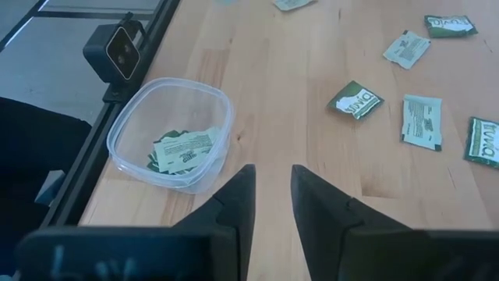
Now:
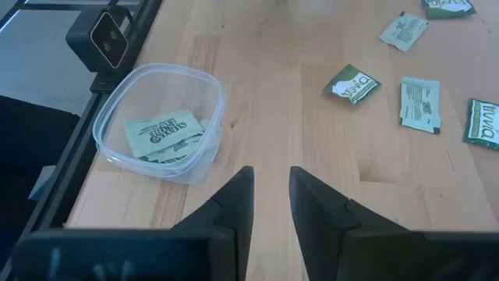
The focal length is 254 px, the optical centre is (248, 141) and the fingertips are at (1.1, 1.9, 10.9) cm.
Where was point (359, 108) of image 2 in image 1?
[362, 124]
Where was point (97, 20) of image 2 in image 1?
[113, 35]
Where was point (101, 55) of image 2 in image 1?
[115, 67]
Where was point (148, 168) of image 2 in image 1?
[159, 179]
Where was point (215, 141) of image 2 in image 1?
[222, 153]
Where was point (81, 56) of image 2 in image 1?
[95, 67]
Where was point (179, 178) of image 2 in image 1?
[187, 189]
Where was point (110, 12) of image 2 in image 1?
[124, 26]
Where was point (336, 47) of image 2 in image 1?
[340, 63]
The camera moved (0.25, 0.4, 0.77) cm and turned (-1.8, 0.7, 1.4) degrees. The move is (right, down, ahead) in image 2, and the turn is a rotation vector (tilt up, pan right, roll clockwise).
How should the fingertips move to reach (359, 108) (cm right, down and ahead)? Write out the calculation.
Match in image 1: (362, 124)
Lens distortion: small
Without the rotation = (362, 124) rotated by (1.8, -0.7, -1.4) degrees = (358, 113)
Disparity in y = 113 - 108 = 5 px, too small to triangulate
Depth by eye ≈ 23.8 cm
Right of the camera = (x - centre x) * depth / focal length = (359 - 248) * 23.8 / 254 = 10.4 cm
Down from the camera = (y - centre y) * depth / focal length = (108 - 141) * 23.8 / 254 = -3.1 cm
From the fingertips = (right, down, depth) - fingertips = (10.4, -3.1, 23.8) - (1.1, 1.9, 10.9) = (9.3, -5.0, 12.9) cm
Between the fingers? no
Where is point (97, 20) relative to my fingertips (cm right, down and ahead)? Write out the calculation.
Match in image 1: (113, 35)
Lens distortion: small
Without the rotation = (113, 35) rotated by (1.8, -0.7, -1.4) degrees = (104, 28)
Disparity in y = 28 - 20 = 8 px, too small to triangulate
Depth by eye ≈ 23.6 cm
Right of the camera ≈ -14.2 cm
Down from the camera ≈ -11.3 cm
From the fingertips = (right, down, depth) - fingertips = (-14.2, -11.3, 23.6) - (1.1, 1.9, 10.9) = (-15.3, -13.2, 12.7) cm
Between the fingers? no
